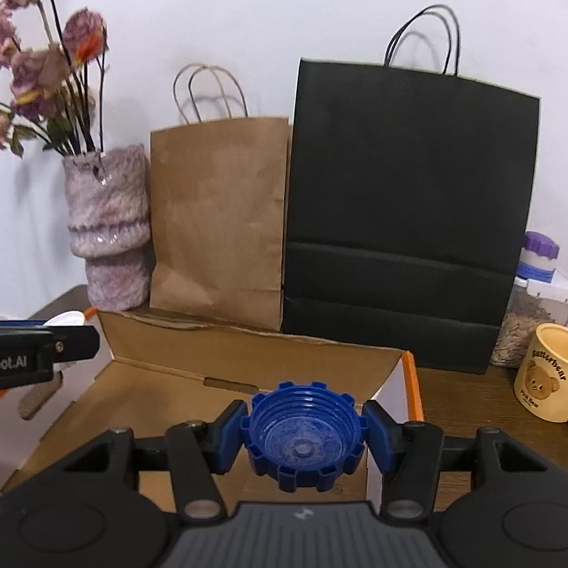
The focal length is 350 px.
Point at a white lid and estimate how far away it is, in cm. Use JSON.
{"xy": [565, 290], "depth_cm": 31.2}
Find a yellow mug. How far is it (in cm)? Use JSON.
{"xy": [563, 365], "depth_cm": 27.4}
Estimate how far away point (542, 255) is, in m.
0.31
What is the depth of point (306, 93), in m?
0.28
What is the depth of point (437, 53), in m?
0.31
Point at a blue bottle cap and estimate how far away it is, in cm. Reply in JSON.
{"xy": [303, 434], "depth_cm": 13.2}
